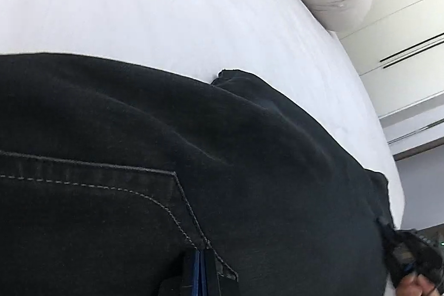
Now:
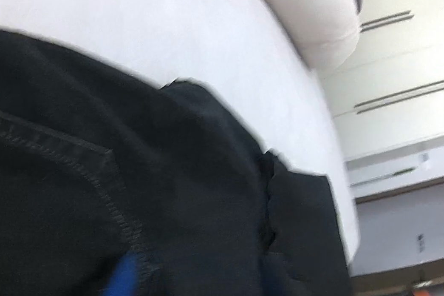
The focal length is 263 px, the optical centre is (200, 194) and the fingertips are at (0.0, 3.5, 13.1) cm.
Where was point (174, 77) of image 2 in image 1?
[219, 69]
